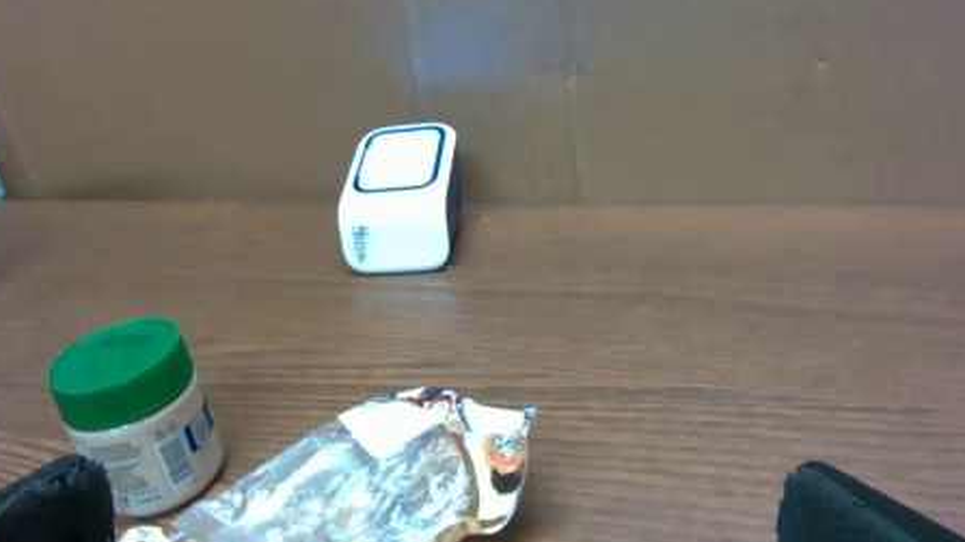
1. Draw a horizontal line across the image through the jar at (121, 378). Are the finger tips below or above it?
below
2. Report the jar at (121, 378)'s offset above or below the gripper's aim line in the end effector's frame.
down by 12.7 centimeters
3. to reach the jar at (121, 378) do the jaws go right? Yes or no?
no
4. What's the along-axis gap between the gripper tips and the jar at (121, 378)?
around 19.9 centimeters
